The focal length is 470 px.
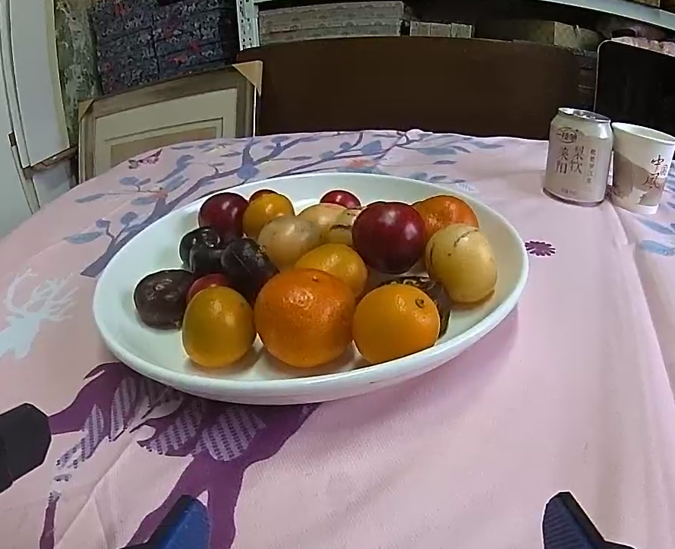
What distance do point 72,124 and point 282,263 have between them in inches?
59.16

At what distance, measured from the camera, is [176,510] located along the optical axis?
9.8cm

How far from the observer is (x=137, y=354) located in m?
0.205

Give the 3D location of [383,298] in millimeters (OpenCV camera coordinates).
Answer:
(19, 10, 194)

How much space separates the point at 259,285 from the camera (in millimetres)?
235

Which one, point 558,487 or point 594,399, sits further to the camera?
point 594,399

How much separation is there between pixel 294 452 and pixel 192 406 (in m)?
0.061

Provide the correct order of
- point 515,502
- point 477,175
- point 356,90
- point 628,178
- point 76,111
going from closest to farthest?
point 515,502, point 628,178, point 477,175, point 356,90, point 76,111

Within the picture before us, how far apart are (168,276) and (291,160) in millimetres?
325

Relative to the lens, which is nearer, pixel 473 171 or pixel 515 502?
pixel 515 502

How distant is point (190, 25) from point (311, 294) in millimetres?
1420

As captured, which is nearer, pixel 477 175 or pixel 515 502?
pixel 515 502

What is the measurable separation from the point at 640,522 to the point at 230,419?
0.181m

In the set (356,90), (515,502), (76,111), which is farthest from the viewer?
(76,111)

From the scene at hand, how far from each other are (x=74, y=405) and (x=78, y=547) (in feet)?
0.303

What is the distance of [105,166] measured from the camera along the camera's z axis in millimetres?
1357

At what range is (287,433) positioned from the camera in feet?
0.634

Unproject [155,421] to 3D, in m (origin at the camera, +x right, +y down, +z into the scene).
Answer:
(-0.089, 0.067, 0.206)

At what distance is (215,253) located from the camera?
27.6cm

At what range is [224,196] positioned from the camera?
1.104 feet

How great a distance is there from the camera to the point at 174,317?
0.819 feet

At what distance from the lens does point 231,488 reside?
17.0cm

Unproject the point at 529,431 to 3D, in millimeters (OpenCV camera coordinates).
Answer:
(83, 66, 182)
